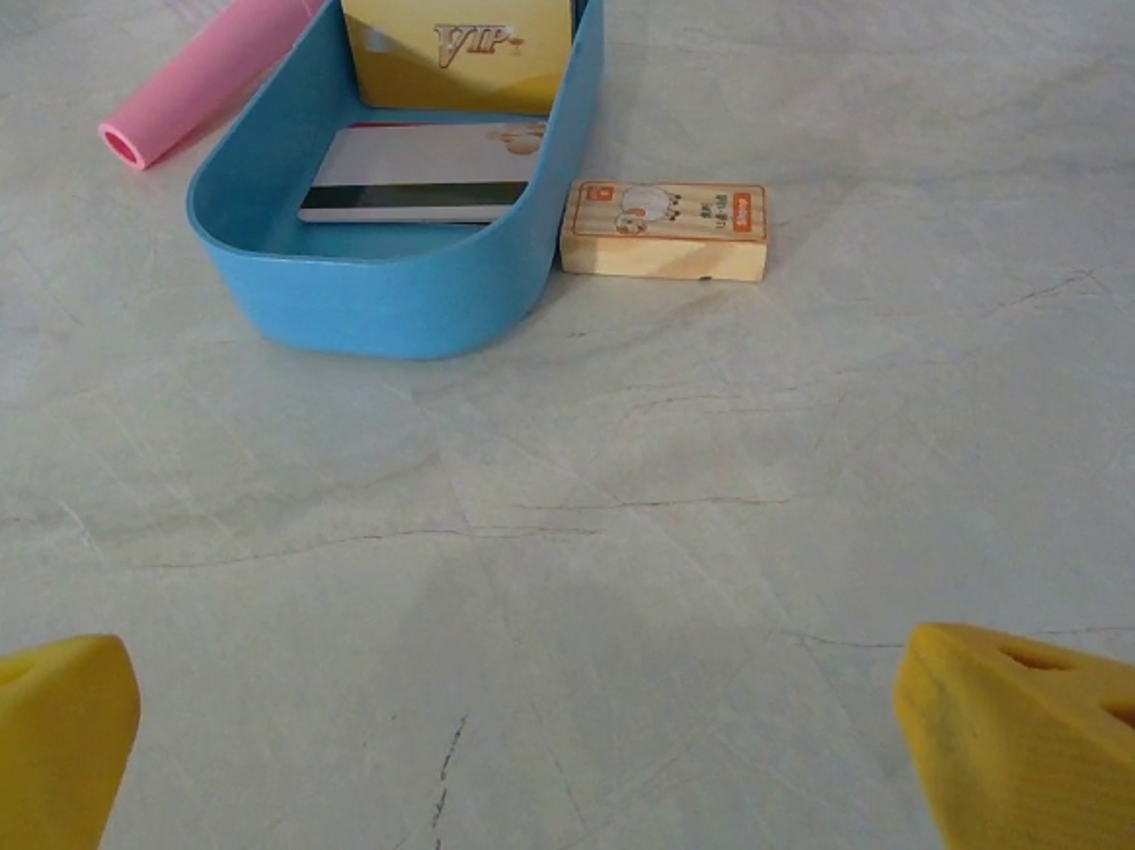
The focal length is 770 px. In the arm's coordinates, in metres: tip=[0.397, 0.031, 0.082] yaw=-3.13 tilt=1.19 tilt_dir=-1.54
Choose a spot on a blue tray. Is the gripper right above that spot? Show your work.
Blue tray: at (375, 314)
Where the gripper would land: (538, 815)
Gap right in the image ≈ -0.038 m
Gap up in the image ≈ 0.112 m
Image right, in the arm's axes = (cos(yaw), sin(yaw)) = (cos(-3.13), sin(-3.13)) = (-1.000, -0.012)
Image up, in the arm's axes = (-sin(yaw), cos(yaw)) = (0.012, -1.000)
Move = gap right * image right + gap up * image up = -0.038 * (-1.000, -0.012) + 0.112 * (0.012, -1.000) = (0.039, -0.112) m
Goal = tip + move = (0.397, 0.031) + (0.039, -0.112) = (0.436, -0.081) m
Length of the move = sqrt(0.039^2 + (-0.112)^2) = 0.119 m
Lined up (within 0.02 m)? 0.119 >= 0.02, so no
